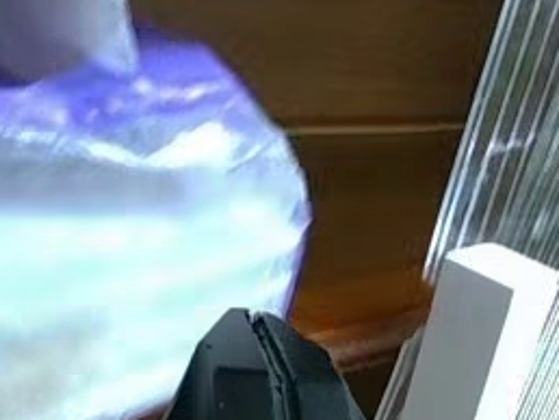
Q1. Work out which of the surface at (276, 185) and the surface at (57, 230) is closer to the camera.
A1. The surface at (57, 230)

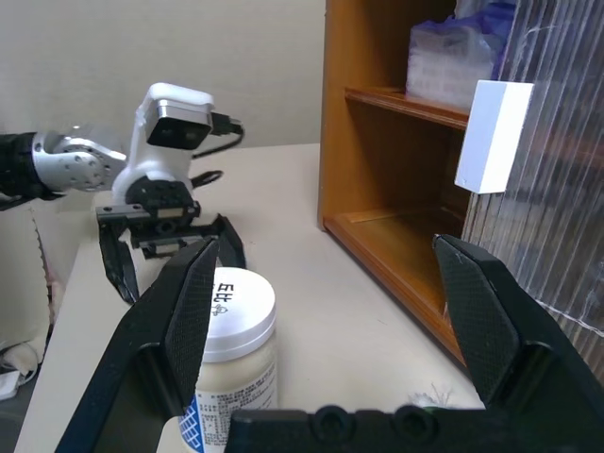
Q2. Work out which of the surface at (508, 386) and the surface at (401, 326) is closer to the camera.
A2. The surface at (508, 386)

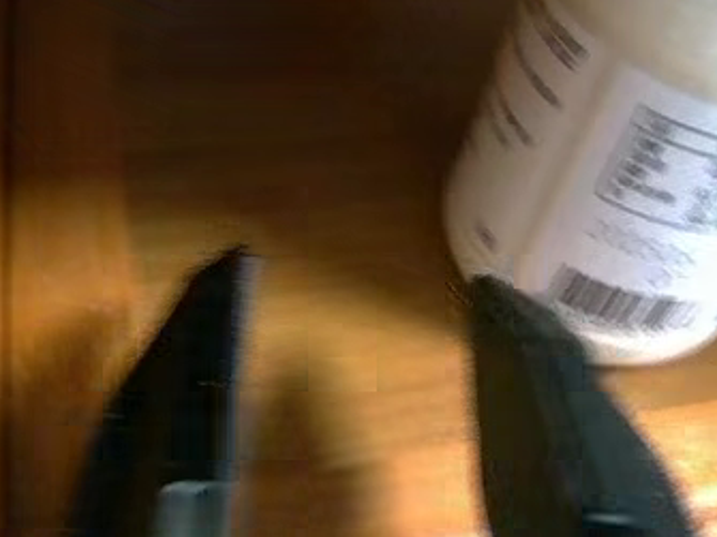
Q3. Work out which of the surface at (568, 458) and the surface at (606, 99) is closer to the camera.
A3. The surface at (568, 458)

